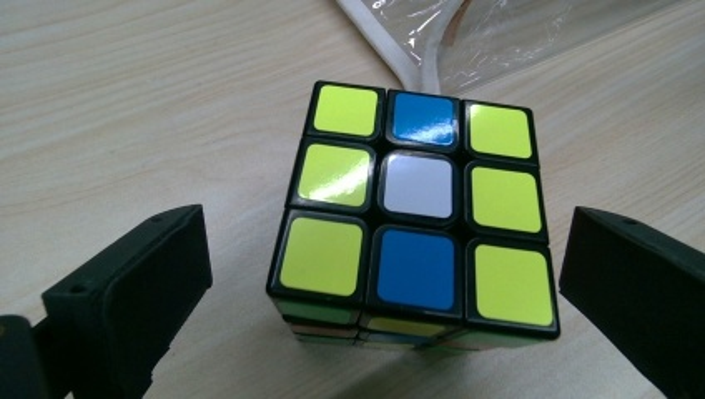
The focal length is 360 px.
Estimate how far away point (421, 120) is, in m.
0.09
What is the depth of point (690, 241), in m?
0.14
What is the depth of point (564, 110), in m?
0.17
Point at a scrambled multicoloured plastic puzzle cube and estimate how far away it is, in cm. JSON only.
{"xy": [413, 260], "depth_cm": 7.1}
